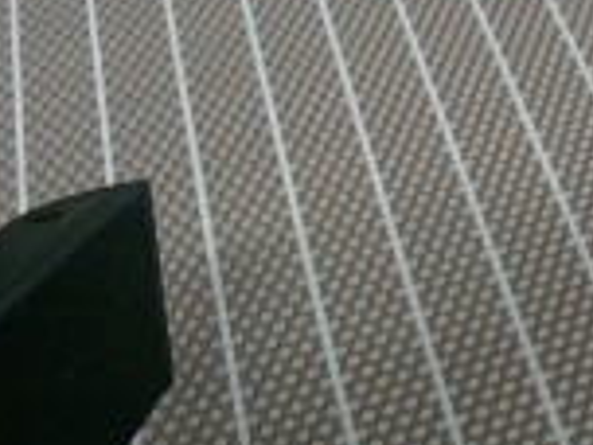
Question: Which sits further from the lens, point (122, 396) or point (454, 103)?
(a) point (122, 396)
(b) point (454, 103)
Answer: (b)

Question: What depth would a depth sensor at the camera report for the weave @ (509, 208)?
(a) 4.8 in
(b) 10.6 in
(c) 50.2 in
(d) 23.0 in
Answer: (a)

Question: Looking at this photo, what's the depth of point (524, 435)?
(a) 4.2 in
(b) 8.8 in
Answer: (a)

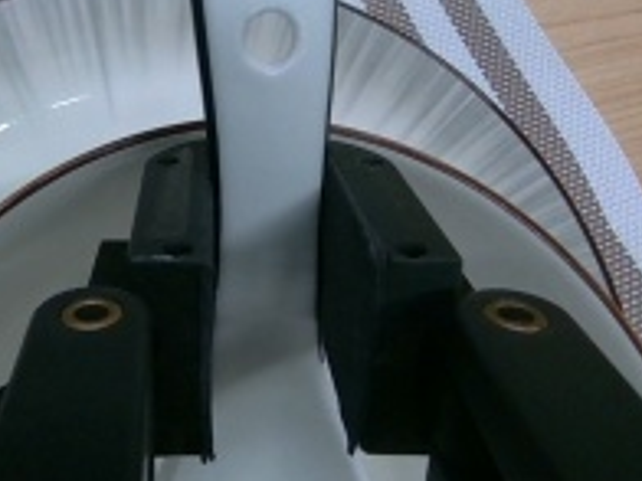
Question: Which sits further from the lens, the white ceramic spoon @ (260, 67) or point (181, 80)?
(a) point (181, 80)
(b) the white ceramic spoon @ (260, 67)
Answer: (a)

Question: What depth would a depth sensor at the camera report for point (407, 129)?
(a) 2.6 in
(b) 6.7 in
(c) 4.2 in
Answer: (b)

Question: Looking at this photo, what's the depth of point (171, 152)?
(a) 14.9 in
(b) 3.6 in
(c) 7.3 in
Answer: (b)

